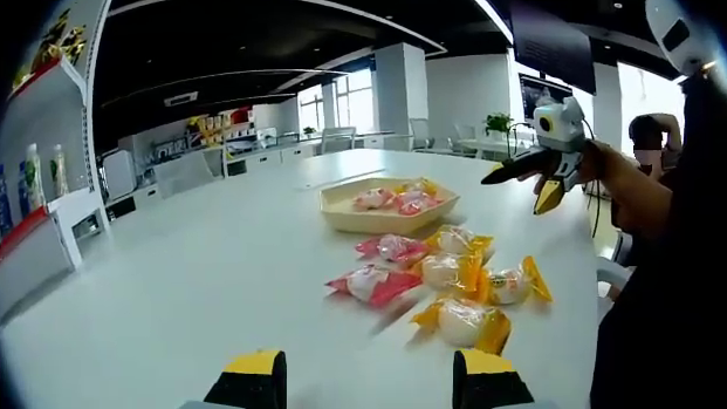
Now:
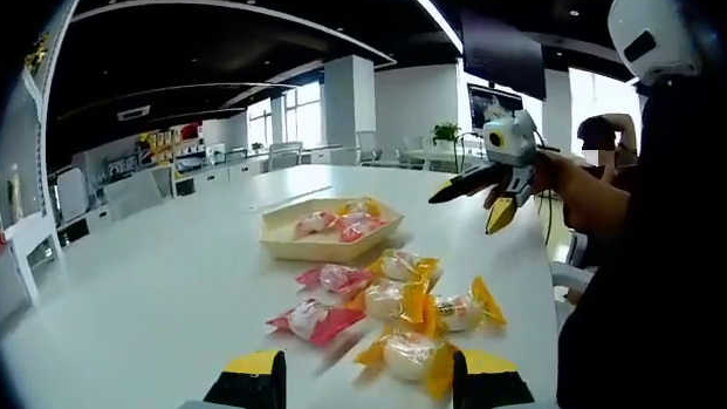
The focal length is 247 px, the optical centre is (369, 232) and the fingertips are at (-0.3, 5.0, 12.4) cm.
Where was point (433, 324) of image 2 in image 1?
[485, 294]
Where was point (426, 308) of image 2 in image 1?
[480, 280]
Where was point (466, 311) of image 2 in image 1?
[517, 284]
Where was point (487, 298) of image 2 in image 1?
[536, 274]
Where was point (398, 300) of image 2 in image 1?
[454, 269]
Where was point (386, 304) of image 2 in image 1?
[443, 272]
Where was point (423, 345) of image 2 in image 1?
[476, 309]
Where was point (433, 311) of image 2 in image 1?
[486, 282]
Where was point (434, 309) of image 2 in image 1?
[487, 281]
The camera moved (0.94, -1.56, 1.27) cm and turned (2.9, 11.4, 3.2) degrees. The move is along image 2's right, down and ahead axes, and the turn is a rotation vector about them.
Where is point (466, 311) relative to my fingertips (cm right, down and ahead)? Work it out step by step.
In image 1: (517, 284)
Lens distortion: large, but it has little effect on this depth
Without the rotation = (517, 284) rotated by (-2.9, -11.4, -3.2) degrees = (460, 285)
Shift in y = 285 − 311 = -26 px
Pixels from centre = 285 − 232 = 53 px
Depth = (focal length × move down − pixels from centre × move ahead) ÷ shift = (247 × (-1.56) − 53 × 1.27) ÷ (-26) = (-385.32 − 67.31) ÷ (-26) = -452.63 ÷ (-26) = 17.4 cm
Right of the camera ≈ 7.5 cm
Down from the camera ≈ 6.1 cm
Offset = (right, down, depth) − fingertips = (7.5, 6.1, 17.4) − (-0.3, 5.0, 12.4) = (7.8, 1.1, 5.0) cm
Between the fingers? no
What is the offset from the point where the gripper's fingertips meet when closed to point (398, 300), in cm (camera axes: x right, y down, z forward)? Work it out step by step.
In image 1: (454, 269)
Lens distortion: small
Without the rotation = (454, 269) rotated by (-2.9, -11.4, -3.2) degrees = (405, 277)
Shift in y = 277 − 300 = -23 px
Pixels from centre = 277 − 232 = 45 px
Depth = (focal length × move down − pixels from centre × move ahead) ÷ shift = (247 × (-1.56) − 45 × 1.27) ÷ (-23) = (-385.32 − 57.15) ÷ (-23) = -442.47 ÷ (-23) = 19.2 cm
Right of the camera ≈ 2.4 cm
Down from the camera ≈ 5.4 cm
Offset = (right, down, depth) − fingertips = (2.4, 5.4, 19.2) − (-0.3, 5.0, 12.4) = (2.7, 0.4, 6.8) cm
Between the fingers? no
